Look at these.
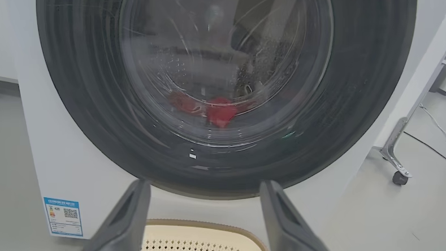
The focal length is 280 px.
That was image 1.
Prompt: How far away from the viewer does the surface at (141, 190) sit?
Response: 91 millimetres

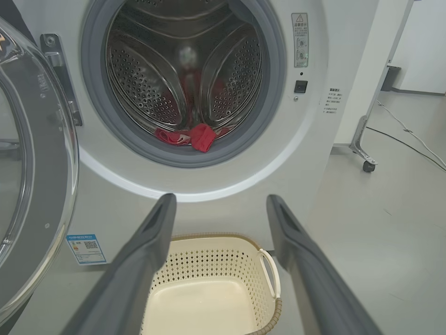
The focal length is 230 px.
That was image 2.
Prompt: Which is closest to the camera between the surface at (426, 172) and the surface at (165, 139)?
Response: the surface at (165, 139)

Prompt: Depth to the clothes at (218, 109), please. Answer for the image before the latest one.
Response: 507 millimetres

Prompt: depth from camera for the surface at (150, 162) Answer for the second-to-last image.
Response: 429 millimetres

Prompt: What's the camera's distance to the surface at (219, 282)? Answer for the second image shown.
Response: 545 millimetres

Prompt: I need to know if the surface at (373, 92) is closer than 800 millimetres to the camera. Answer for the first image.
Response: yes

